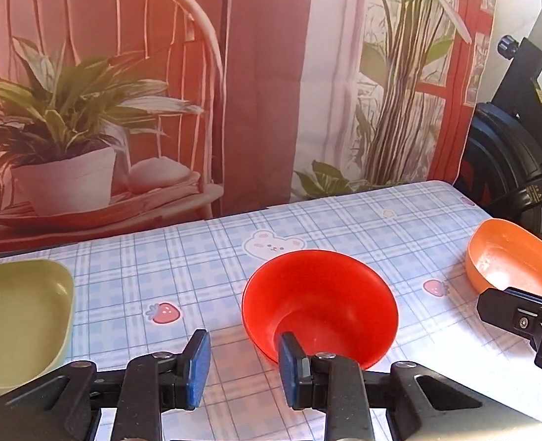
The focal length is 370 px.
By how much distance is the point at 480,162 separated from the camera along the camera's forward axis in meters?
0.697

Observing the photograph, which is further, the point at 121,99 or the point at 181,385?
the point at 121,99

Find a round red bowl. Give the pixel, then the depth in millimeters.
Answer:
[320, 307], 293 millimeters

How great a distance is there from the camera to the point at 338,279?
0.950 feet

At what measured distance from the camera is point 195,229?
39.1 centimetres

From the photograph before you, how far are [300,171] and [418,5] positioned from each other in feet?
1.032

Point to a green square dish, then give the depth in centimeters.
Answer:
(4, 324), 26.2 centimeters

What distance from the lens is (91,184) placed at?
420 millimetres

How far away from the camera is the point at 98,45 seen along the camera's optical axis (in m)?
0.327

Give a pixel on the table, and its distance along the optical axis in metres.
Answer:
[170, 262], 0.346 metres

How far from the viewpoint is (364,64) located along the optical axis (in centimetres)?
47.8

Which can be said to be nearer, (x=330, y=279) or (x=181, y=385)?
(x=181, y=385)

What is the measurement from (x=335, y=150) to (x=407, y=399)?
501 millimetres

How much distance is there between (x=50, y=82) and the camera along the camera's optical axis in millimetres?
325

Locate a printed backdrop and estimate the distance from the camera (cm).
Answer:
(101, 89), 35.8 cm

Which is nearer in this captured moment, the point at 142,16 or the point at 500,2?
the point at 142,16

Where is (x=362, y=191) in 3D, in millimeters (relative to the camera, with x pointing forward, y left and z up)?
(606, -154, 50)

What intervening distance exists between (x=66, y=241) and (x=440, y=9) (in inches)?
25.14

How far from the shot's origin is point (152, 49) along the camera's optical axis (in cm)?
35.7

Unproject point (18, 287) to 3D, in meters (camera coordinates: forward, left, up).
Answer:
(0.287, 0.240, -0.061)

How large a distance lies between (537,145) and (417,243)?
427 mm
